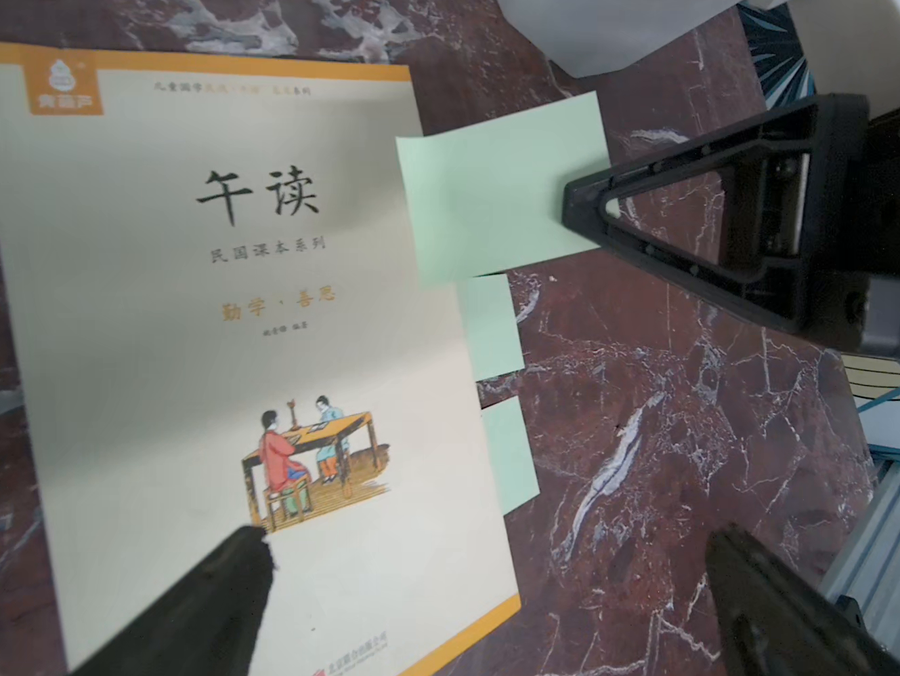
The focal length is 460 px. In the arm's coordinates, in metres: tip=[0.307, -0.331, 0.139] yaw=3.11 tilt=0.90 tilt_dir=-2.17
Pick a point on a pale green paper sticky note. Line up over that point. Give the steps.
Pale green paper sticky note: at (486, 174)
Where the gripper would land: (324, 475)
Error right in the image: about 0.026 m
Error up in the image: about 0.103 m
Image right, in the arm's axes = (cos(yaw), sin(yaw)) = (cos(3.11), sin(3.11)) = (-1.000, 0.032)
Image up, in the arm's axes = (-sin(yaw), cos(yaw)) = (-0.032, -1.000)
Move = error right * image right + error up * image up = 0.026 * (-1.000, 0.032) + 0.103 * (-0.032, -1.000) = (-0.029, -0.102) m
Target = tip + move = (0.307, -0.331) + (-0.029, -0.102) = (0.278, -0.433) m
Distance to move = sqrt((-0.029)^2 + (-0.102)^2) = 0.106 m
Lined up before moving (within 0.02 m)? 0.106 >= 0.02, so no
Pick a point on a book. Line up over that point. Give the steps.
Book: at (247, 363)
Where the gripper would land: (324, 475)
Error right in the image: about -0.034 m
Error up in the image: about 0.042 m
Image right, in the arm's axes = (cos(yaw), sin(yaw)) = (cos(3.11), sin(3.11)) = (-1.000, 0.032)
Image up, in the arm's axes = (-sin(yaw), cos(yaw)) = (-0.032, -1.000)
Move = error right * image right + error up * image up = -0.034 * (-1.000, 0.032) + 0.042 * (-0.032, -1.000) = (0.033, -0.043) m
Target = tip + move = (0.307, -0.331) + (0.033, -0.043) = (0.340, -0.374) m
Distance to move = sqrt(0.033^2 + (-0.043)^2) = 0.054 m
Lined up before moving (within 0.02 m)? 0.054 >= 0.02, so no
